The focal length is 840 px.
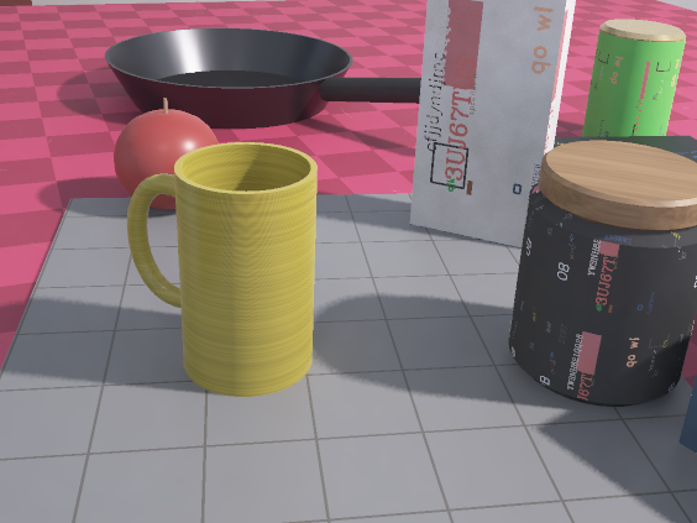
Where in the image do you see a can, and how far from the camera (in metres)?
[633,78], 0.704 metres

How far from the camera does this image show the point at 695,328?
19.02 inches

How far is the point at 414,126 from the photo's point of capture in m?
0.789

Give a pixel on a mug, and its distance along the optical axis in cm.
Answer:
(237, 262), 37.3 cm

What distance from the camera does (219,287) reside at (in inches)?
14.97

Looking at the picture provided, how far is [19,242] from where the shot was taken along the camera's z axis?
0.545 metres

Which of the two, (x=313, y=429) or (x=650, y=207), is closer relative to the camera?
(x=650, y=207)

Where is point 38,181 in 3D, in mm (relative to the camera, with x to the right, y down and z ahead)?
(-232, -61, 635)

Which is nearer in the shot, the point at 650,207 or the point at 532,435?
the point at 650,207

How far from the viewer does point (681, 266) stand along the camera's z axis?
37.0cm

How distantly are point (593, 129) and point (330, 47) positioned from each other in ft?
0.975

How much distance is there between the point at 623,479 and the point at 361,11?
3.394 feet

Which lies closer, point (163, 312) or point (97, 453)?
point (97, 453)

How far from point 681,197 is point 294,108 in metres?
0.462

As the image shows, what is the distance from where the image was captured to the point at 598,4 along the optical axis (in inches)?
56.69

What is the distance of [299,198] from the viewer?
0.372 meters

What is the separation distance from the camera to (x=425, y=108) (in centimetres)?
54.5

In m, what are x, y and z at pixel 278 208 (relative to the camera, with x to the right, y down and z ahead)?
(-0.030, -0.023, 0.366)

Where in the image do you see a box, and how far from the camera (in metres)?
(488,98), 0.525 metres

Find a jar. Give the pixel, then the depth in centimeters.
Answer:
[612, 271], 37.0 centimeters

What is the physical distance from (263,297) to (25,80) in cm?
59.9
